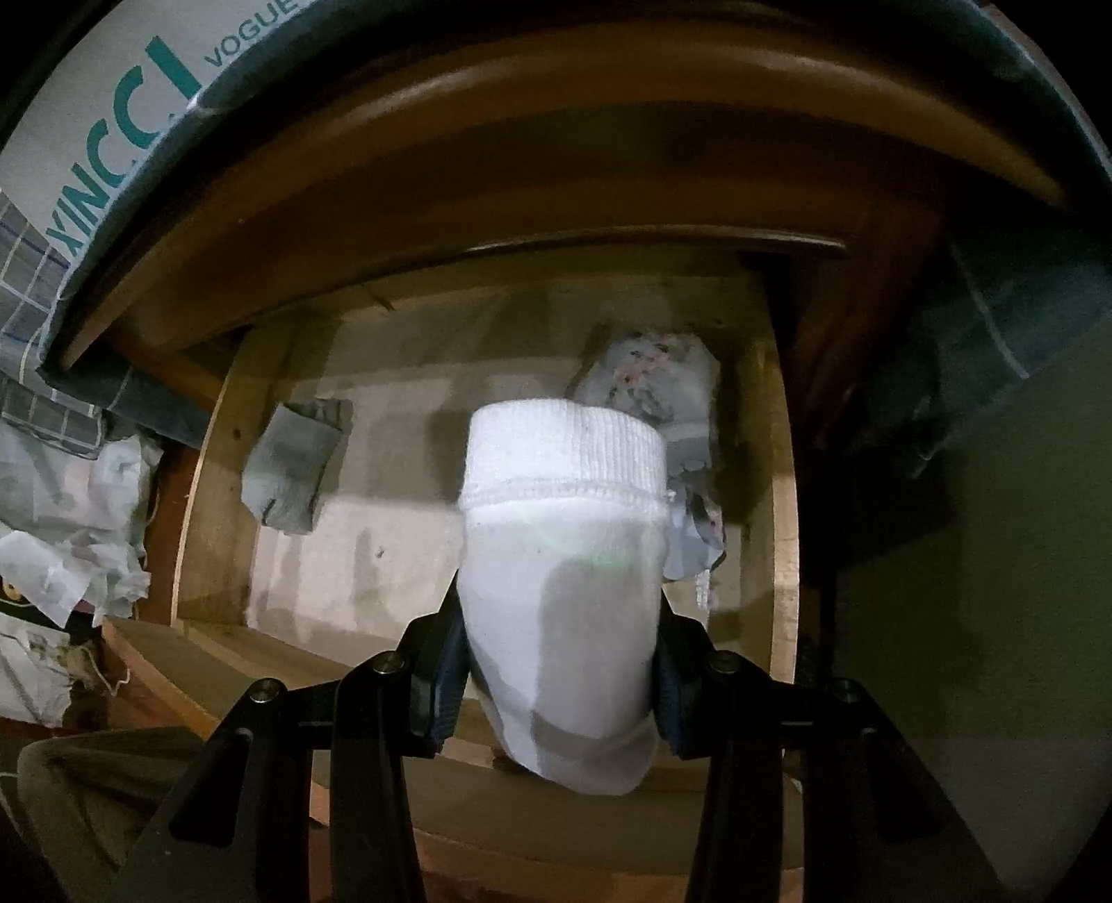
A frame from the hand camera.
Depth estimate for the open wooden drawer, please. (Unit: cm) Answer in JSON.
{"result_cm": 14.1}

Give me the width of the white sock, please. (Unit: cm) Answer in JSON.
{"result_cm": 4.7}

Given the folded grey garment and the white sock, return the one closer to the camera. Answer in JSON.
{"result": "white sock"}

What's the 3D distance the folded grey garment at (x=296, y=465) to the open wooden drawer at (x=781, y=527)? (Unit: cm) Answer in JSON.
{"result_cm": 28.2}

